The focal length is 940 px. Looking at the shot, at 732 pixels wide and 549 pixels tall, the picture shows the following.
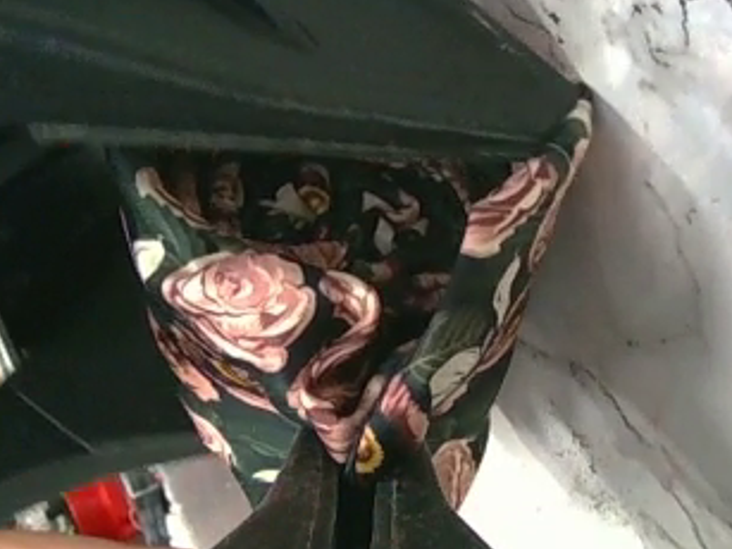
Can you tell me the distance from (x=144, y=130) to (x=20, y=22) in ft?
0.058

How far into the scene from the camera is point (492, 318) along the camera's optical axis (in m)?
0.125

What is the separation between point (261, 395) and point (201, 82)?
0.045 meters

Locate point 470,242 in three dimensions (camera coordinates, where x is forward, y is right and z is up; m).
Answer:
(0.119, 0.013, 0.004)

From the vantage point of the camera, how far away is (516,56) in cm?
12.7

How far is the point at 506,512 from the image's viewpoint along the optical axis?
0.673ft

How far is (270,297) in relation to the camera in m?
0.125

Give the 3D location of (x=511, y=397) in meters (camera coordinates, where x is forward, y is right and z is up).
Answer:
(0.182, 0.029, -0.024)

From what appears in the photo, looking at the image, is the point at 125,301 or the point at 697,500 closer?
the point at 697,500

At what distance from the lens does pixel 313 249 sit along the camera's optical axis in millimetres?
135

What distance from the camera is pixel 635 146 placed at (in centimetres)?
12.3

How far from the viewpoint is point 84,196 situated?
0.639 ft

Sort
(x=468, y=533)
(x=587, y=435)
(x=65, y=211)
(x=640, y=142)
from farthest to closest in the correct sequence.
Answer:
(x=65, y=211) > (x=587, y=435) > (x=640, y=142) > (x=468, y=533)

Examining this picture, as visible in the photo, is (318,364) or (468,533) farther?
(318,364)

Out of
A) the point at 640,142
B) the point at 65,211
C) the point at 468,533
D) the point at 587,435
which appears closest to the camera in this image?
the point at 468,533

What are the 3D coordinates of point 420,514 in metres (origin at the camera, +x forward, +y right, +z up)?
(0.103, 0.006, -0.027)

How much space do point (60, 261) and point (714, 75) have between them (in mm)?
134

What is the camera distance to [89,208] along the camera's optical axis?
195mm

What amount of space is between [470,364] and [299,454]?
0.088ft

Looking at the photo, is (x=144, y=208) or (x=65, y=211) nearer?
(x=144, y=208)

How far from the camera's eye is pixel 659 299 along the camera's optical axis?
0.130m

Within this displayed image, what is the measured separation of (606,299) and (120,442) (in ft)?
0.335

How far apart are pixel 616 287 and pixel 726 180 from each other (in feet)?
0.102
